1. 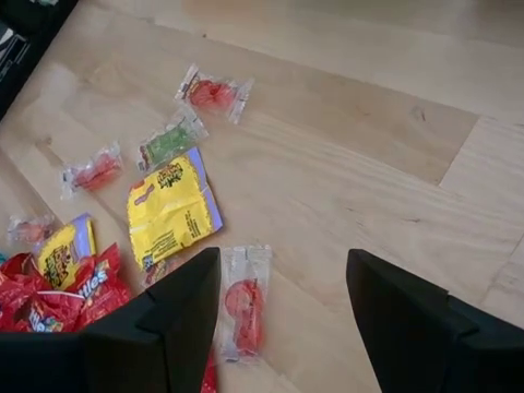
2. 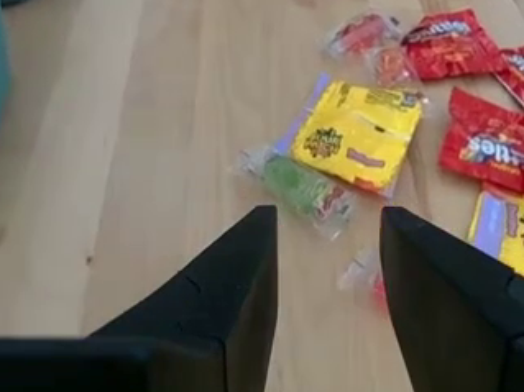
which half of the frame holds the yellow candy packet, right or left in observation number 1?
left
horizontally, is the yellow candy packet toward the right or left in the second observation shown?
right
